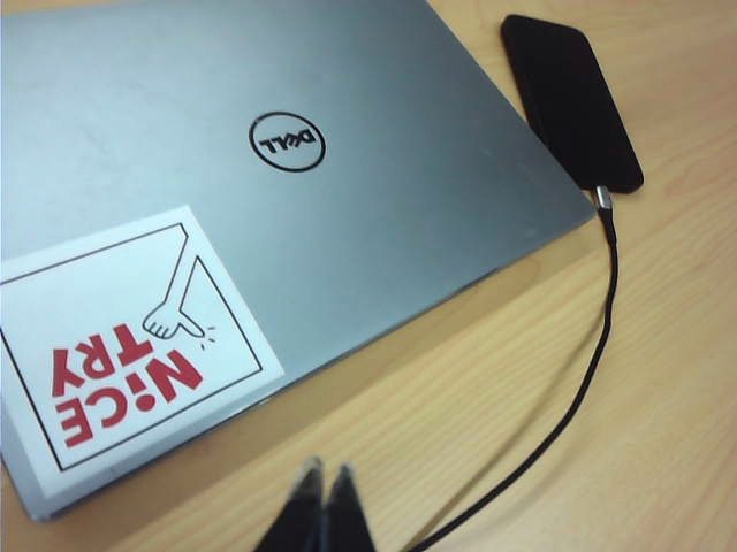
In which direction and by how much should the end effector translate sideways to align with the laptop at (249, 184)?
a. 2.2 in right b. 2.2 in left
b.

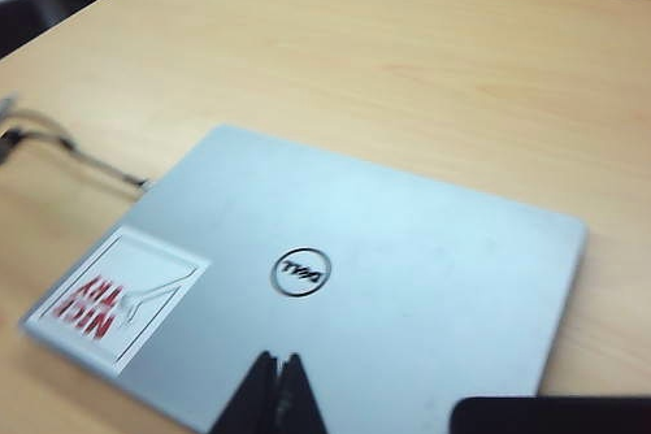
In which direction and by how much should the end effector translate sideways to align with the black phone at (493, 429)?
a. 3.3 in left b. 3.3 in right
b.

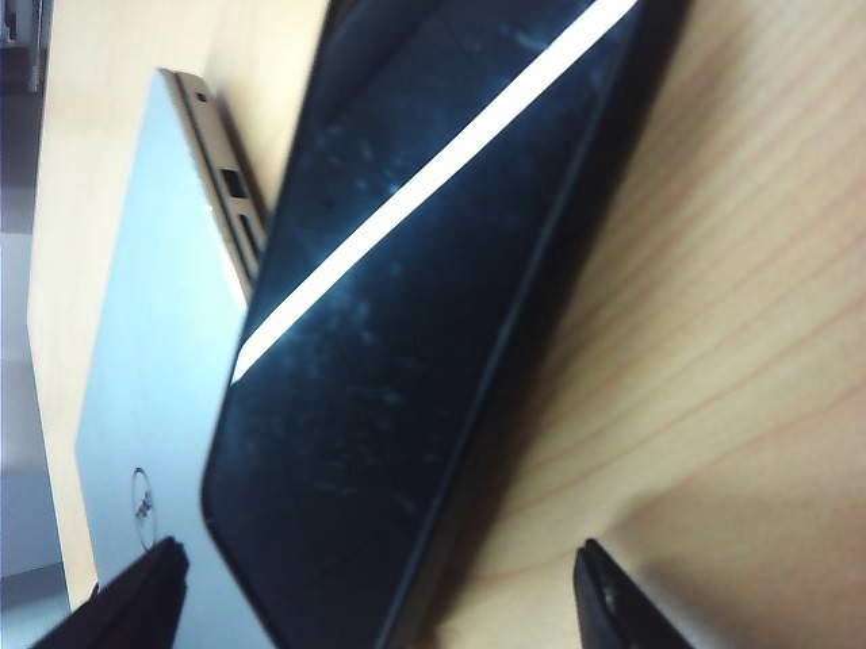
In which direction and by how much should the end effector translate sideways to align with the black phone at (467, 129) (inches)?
0.5 in right

